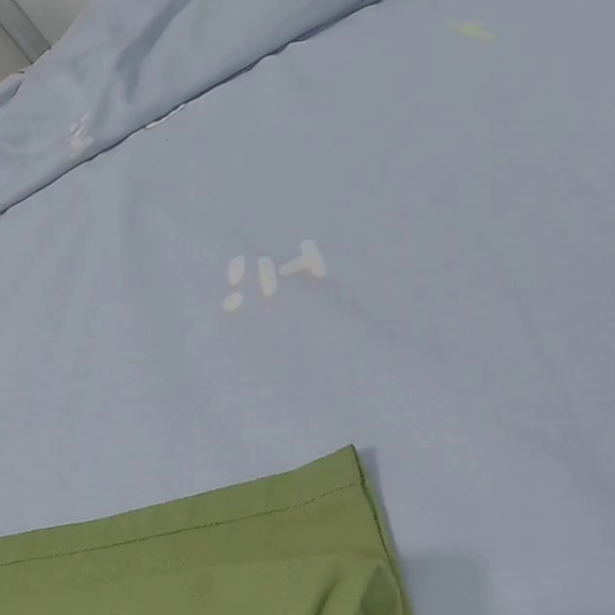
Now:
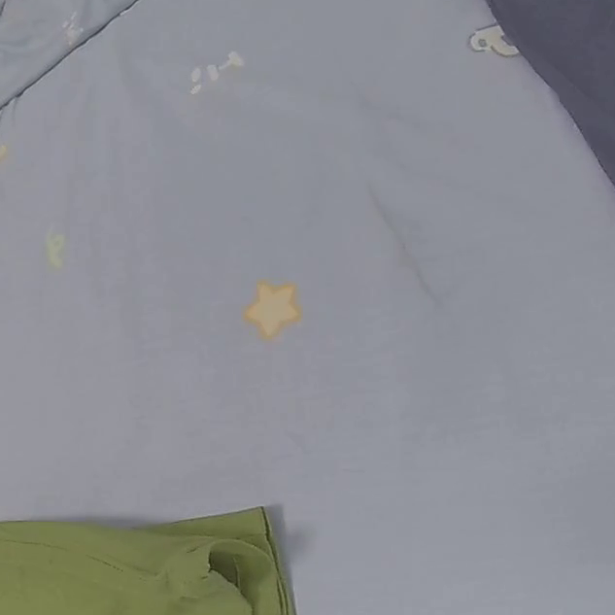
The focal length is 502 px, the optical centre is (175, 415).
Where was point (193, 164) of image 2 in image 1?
[202, 482]
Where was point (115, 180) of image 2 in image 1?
[66, 441]
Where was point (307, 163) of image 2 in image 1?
[444, 601]
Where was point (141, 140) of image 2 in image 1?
[123, 374]
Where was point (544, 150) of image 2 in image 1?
out of view
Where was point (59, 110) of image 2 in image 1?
[32, 258]
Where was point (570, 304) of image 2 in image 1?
out of view
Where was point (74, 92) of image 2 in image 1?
[57, 235]
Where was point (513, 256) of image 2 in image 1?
out of view
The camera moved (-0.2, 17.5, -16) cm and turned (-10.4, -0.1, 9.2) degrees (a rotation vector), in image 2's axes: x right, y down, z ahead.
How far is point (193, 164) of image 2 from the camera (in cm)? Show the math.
In image 1: (202, 482)
Lens distortion: too large to triangulate
Depth by eye ≈ 35.0 cm
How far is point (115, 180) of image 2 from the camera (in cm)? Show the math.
In image 1: (66, 441)
Lens distortion: too large to triangulate
Depth by eye ≈ 39.8 cm
